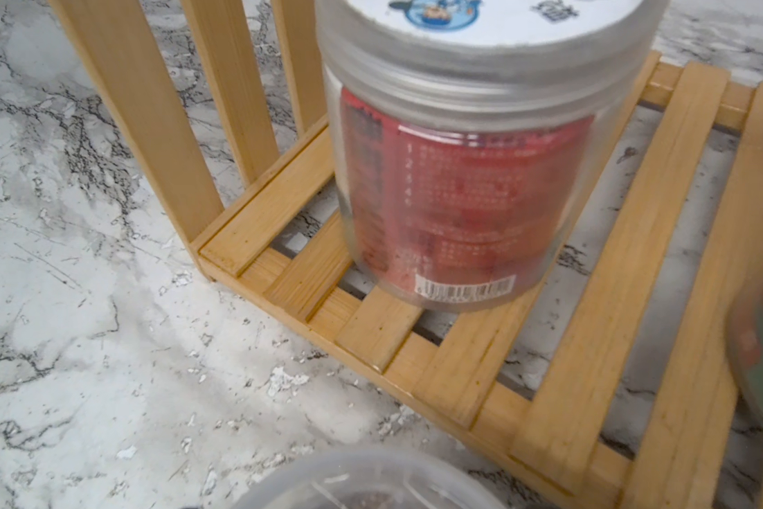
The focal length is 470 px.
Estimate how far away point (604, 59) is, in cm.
9.5
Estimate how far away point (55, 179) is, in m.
0.238
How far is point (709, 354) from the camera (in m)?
0.147
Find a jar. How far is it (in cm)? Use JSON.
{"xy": [491, 4], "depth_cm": 9.9}
